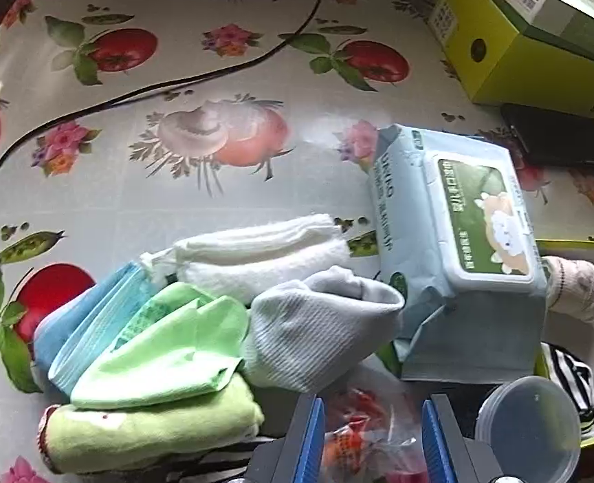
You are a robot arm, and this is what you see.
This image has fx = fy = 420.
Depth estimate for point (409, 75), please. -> 0.391 m
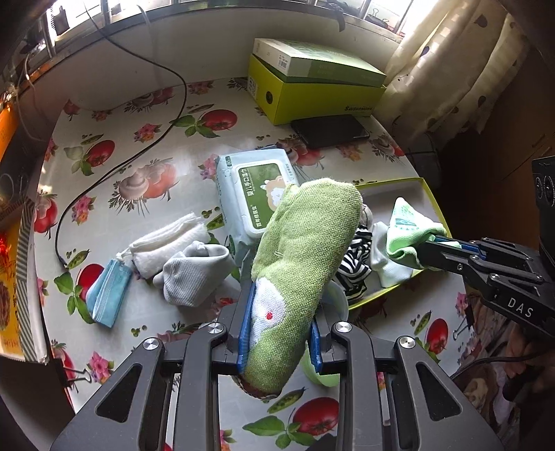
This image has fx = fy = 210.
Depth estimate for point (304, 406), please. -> 0.207 m
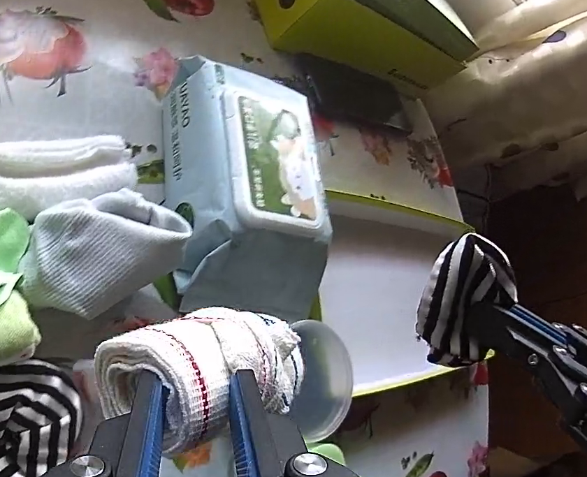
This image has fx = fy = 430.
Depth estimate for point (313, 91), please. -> 0.428 m
